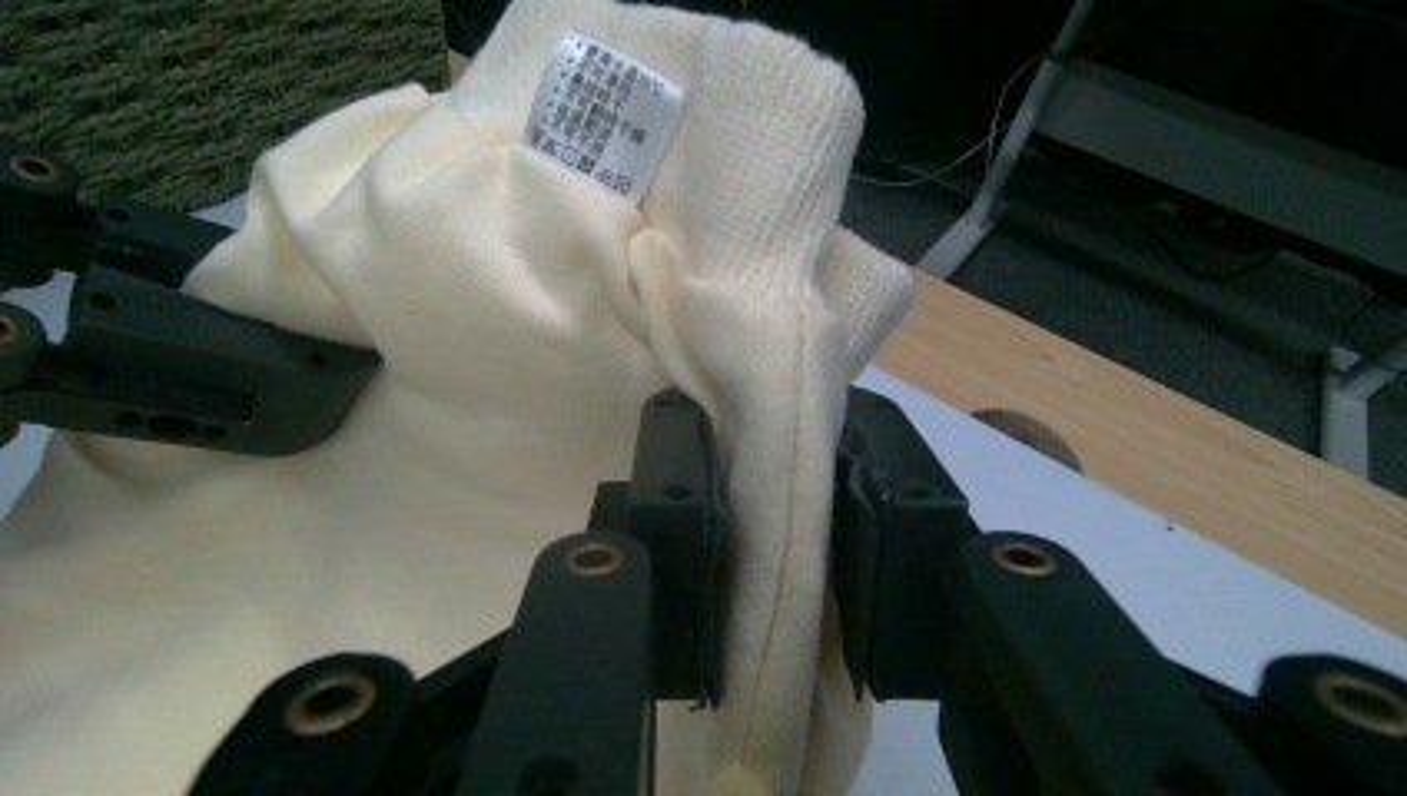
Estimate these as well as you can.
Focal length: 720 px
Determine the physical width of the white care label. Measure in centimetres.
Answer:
1.8 cm
